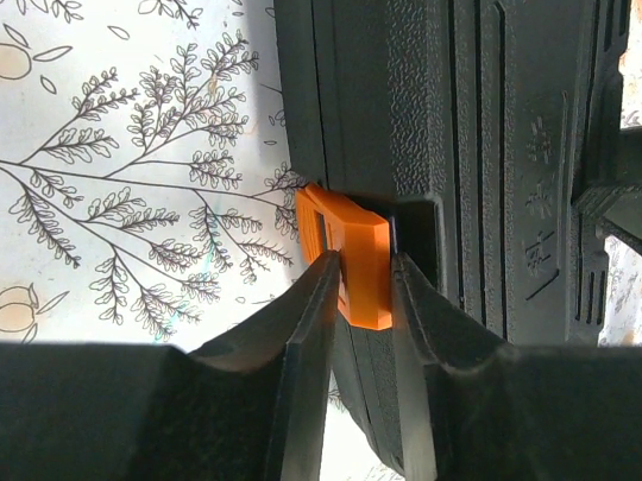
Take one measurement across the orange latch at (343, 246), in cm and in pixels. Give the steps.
Real span ≈ 4.0 cm
Endpoints: (342, 195), (346, 320)
Span in pixels = √((346 - 342)² + (320 - 195)²) = 125 px
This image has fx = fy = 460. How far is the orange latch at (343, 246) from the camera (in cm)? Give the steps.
Depth = focal length × real span / span in pixels = 460 × 4.0 / 125 = 14.7 cm
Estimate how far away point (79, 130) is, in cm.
12.9
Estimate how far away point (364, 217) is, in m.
0.137
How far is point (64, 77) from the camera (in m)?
0.124
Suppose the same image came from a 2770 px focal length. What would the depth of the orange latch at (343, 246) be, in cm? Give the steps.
Depth = focal length × real span / span in pixels = 2770 × 4.0 / 125 = 88.6 cm
